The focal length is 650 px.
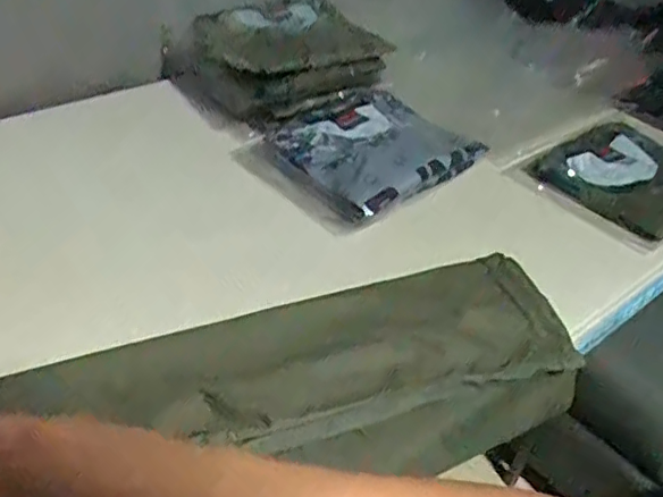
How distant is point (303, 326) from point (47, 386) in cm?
20.5

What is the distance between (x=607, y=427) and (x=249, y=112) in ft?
4.545

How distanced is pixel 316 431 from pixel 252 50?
501mm

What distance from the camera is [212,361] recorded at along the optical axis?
1.740 ft

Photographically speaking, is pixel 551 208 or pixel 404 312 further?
pixel 551 208

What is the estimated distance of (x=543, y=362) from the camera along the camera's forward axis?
1.713 feet

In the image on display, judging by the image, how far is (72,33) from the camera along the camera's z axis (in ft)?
2.530

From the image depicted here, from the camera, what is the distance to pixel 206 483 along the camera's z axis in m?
0.340

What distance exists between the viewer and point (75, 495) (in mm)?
320

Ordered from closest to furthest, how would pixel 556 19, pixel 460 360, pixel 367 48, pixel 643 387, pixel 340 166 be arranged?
pixel 460 360 < pixel 340 166 < pixel 367 48 < pixel 556 19 < pixel 643 387

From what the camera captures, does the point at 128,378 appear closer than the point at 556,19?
Yes

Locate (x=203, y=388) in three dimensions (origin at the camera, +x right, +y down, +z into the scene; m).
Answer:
(-0.094, 0.103, 0.476)

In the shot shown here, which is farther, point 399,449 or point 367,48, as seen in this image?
point 367,48

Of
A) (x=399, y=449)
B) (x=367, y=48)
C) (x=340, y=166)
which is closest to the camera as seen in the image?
(x=399, y=449)

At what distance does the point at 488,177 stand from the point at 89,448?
0.580 meters

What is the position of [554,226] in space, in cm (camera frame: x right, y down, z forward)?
(26.3, -2.6, 76.3)

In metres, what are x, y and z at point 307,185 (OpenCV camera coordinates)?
(-0.026, -0.067, 0.689)

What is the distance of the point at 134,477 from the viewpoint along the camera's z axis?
1.073 feet

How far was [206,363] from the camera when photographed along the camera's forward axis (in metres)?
0.527

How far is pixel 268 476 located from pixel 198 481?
0.132ft

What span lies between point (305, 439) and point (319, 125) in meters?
0.387

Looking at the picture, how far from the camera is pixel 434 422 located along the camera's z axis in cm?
47.7

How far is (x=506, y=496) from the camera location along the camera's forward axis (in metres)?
0.389
